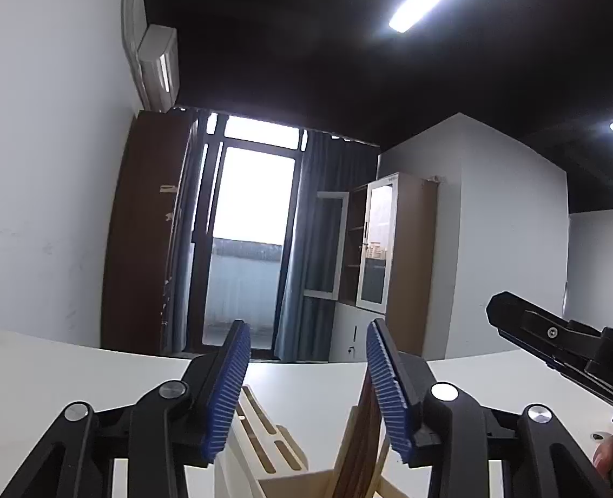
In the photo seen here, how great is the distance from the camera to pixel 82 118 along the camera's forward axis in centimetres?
112.6

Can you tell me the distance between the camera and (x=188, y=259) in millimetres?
2935

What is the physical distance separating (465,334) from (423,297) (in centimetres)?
43.2

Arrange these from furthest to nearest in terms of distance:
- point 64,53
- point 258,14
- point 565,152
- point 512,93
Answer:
point 565,152 > point 512,93 > point 258,14 > point 64,53

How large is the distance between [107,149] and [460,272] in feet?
7.857

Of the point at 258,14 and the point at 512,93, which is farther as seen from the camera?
the point at 512,93

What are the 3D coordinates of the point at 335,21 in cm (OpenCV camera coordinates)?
(19.4, -151.5, 184.1)

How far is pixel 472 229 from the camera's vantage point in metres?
2.208

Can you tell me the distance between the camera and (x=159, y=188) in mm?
1946

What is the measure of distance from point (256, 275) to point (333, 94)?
73.66 inches

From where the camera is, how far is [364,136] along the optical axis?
335.9 centimetres

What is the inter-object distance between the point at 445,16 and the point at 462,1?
186 millimetres

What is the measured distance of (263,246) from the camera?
327.9 cm

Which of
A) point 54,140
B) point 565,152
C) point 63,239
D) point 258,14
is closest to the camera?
point 54,140

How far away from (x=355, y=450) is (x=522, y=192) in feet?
9.668

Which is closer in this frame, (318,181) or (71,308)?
(71,308)

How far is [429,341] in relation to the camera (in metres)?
2.309

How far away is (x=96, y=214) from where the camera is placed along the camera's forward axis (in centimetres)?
157.8

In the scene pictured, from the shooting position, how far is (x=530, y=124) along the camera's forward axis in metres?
2.327

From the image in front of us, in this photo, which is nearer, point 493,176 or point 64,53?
point 64,53

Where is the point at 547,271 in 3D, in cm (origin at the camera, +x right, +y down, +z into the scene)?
(223.0, 20.6, 248.0)

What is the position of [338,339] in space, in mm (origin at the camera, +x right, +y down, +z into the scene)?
(285, 794, 2836)

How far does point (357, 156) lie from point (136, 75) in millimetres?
2335
